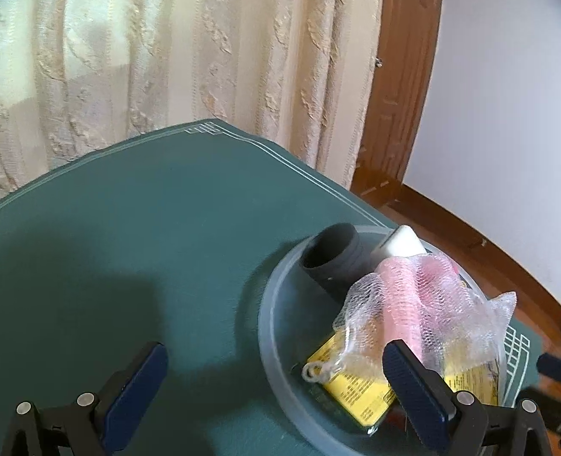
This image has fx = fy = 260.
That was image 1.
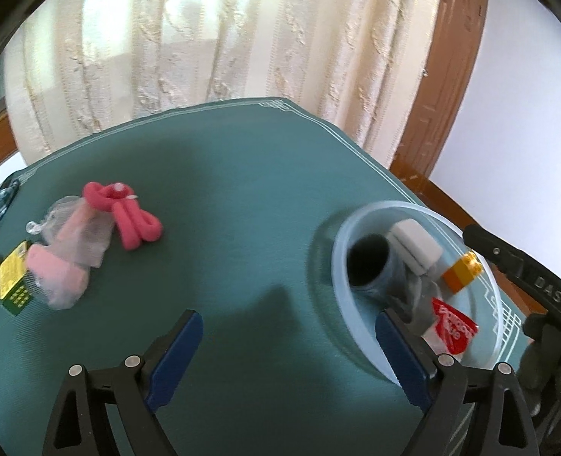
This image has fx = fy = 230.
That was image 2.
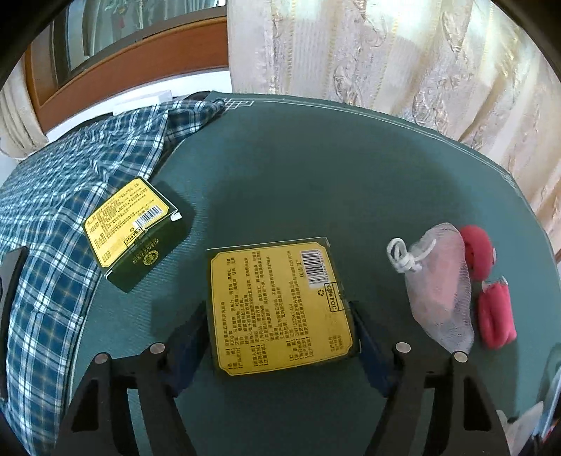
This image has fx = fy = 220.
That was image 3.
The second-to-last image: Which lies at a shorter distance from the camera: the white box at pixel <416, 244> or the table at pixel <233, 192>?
the white box
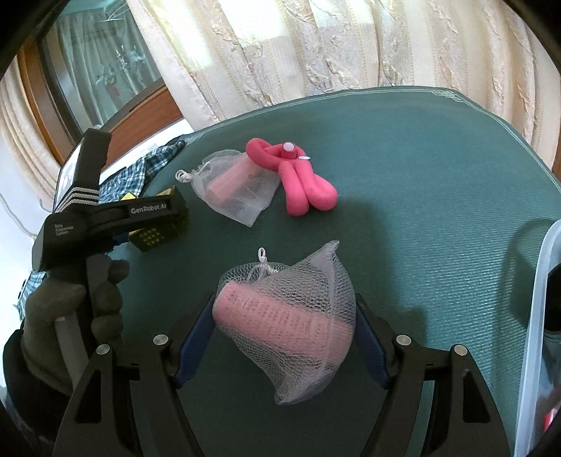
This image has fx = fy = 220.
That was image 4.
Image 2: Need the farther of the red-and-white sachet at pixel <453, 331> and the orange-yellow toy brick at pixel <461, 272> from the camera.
the orange-yellow toy brick
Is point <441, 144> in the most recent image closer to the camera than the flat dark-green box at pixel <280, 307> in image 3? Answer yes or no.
no
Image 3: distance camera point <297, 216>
7 inches
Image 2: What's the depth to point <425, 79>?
34 inches
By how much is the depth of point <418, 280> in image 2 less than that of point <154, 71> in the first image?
9 inches
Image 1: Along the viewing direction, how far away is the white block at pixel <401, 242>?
8 inches
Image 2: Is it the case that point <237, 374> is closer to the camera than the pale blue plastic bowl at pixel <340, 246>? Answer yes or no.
yes
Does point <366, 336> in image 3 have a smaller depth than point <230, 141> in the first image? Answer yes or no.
yes
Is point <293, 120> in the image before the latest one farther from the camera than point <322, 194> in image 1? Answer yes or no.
no
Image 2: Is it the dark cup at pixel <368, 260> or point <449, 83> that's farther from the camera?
point <449, 83>
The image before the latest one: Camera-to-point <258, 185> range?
8 inches
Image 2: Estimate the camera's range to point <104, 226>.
8 inches
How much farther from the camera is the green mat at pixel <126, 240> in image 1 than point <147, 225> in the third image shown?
6 inches
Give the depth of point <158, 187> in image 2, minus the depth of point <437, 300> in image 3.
7 inches
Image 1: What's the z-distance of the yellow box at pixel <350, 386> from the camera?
5 inches
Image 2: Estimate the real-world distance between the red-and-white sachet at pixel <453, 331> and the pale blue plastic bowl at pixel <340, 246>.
5 inches
